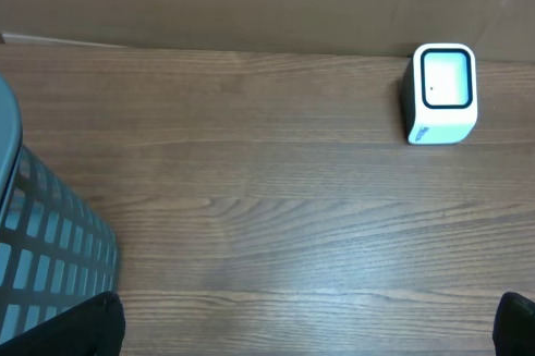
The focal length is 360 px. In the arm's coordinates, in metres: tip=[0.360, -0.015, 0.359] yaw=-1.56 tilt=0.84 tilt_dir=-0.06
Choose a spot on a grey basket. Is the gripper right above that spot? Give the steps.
Grey basket: pixel (19, 241)
Spot straight below the gripper: (280, 324)
Error right in the image ≈ -0.182 m
Error up in the image ≈ 0.049 m
Image right, in the arm's axes = (cos(yaw), sin(yaw)) = (cos(-1.56), sin(-1.56)) = (0.011, -1.000)
Image up, in the arm's axes = (-sin(yaw), cos(yaw)) = (1.000, 0.011)
Move = error right × image right + error up × image up = -0.182 × (0.011, -1.000) + 0.049 × (1.000, 0.011) = (0.047, 0.183) m
Target = tip + move = (0.360, -0.015) + (0.047, 0.183) = (0.407, 0.168) m
Length of the move = √(0.047² + 0.183²) = 0.189 m
Lined up (within 0.02 m)? 0.189 ≥ 0.02, so no
